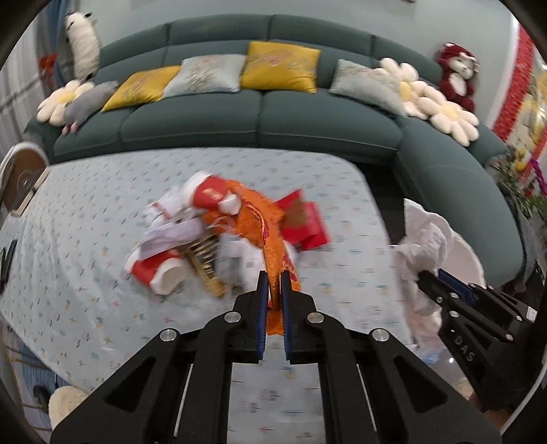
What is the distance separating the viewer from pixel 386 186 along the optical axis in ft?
3.772

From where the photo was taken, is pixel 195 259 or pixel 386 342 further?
pixel 195 259

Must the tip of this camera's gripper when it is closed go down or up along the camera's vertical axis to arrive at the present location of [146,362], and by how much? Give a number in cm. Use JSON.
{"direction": "down", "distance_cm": 1.8}

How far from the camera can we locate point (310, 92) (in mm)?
913

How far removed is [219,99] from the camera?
0.831m

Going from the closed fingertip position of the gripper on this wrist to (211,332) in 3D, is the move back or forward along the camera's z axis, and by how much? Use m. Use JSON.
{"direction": "back", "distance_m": 0.057}

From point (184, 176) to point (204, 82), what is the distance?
28.95 inches

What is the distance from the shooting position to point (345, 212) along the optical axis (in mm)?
386

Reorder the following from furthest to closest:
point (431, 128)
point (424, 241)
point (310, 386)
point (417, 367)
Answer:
point (431, 128)
point (310, 386)
point (424, 241)
point (417, 367)

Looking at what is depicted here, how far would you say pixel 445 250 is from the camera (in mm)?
140

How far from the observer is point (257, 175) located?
0.439 m

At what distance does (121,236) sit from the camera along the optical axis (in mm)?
314

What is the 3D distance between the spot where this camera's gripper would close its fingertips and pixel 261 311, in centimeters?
3.9

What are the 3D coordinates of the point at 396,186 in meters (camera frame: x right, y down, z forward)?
(0.767, -0.224, 1.149)

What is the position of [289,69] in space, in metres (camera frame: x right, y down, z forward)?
(0.076, -0.792, 0.883)

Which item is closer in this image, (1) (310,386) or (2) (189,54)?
(1) (310,386)

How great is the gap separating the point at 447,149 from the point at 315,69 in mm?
849

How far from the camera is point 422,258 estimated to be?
139 mm

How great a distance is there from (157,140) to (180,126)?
133 millimetres

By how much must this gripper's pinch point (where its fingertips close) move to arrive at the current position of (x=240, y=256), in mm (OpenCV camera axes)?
(-45, 11, 145)

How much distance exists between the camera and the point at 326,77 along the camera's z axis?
3.406 ft

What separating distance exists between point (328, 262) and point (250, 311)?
24.6 centimetres

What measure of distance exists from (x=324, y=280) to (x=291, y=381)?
0.506ft

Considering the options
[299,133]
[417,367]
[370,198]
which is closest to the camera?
[417,367]

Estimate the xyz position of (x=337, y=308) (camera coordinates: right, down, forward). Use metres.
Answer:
(0.090, 0.123, 0.271)

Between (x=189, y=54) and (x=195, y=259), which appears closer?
(x=195, y=259)

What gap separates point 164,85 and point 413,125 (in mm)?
1400
